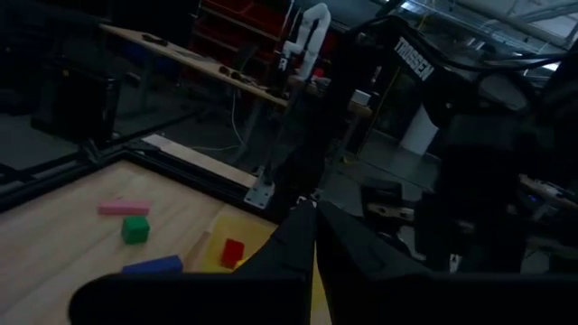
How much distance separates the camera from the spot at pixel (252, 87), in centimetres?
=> 263.6
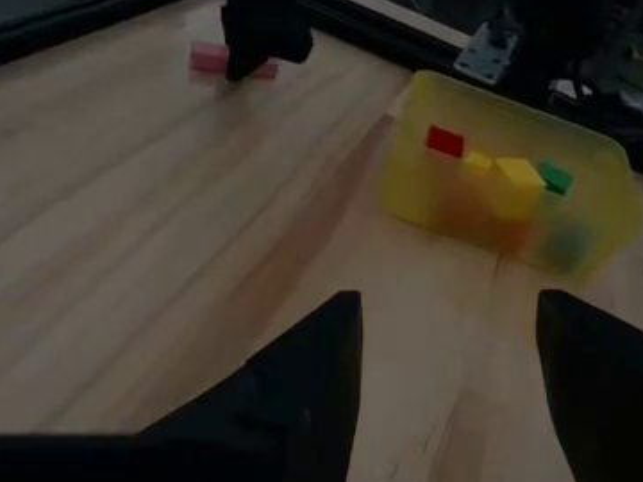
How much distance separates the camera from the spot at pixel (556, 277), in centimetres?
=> 41.1
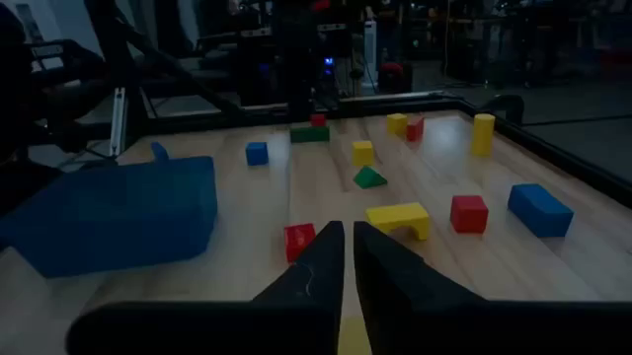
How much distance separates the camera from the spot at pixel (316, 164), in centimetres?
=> 52.1
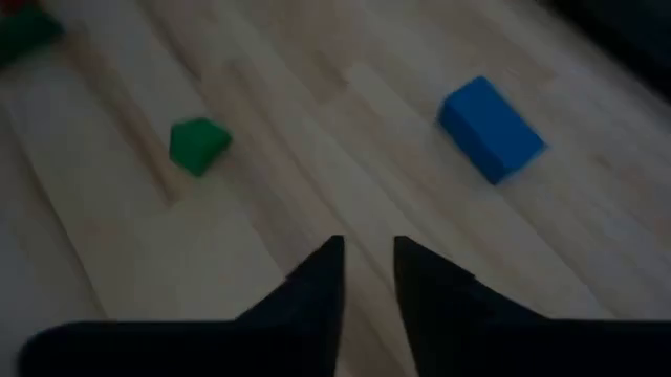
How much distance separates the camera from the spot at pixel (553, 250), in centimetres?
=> 20.9
